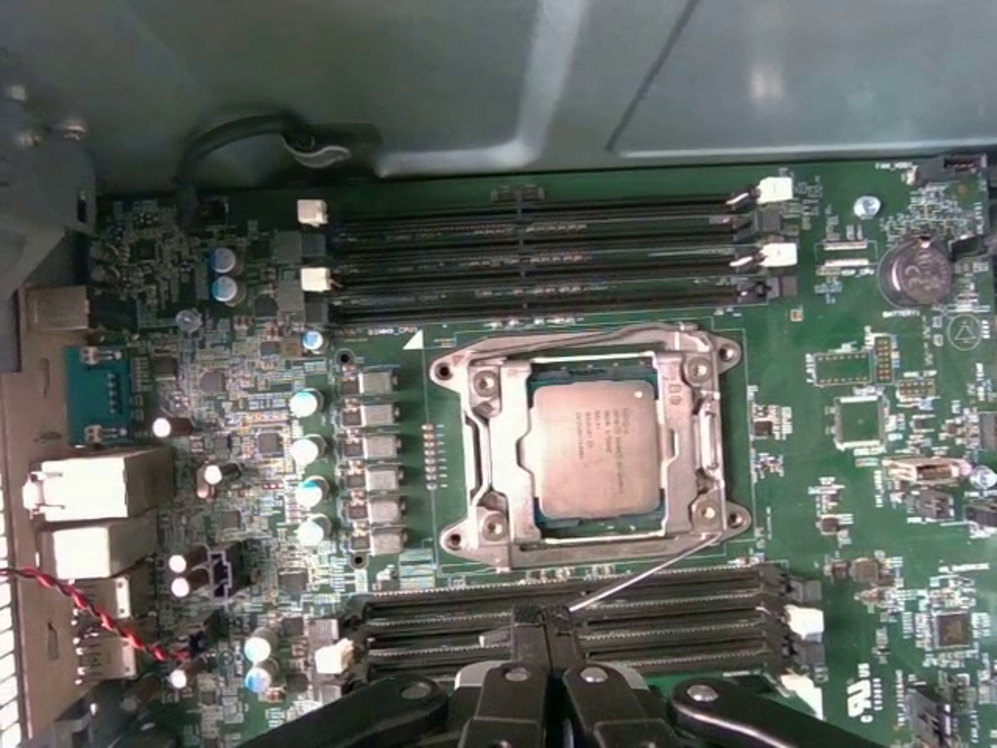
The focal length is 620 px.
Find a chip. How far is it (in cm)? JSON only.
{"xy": [600, 449], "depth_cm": 19.6}
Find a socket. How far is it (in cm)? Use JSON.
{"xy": [475, 538], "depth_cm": 19.8}
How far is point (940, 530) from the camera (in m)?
0.210
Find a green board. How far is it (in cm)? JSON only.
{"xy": [873, 515], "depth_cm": 20.9}
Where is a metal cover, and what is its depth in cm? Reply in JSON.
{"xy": [704, 407], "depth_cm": 20.0}
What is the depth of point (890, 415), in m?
0.209
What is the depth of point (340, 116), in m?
0.164
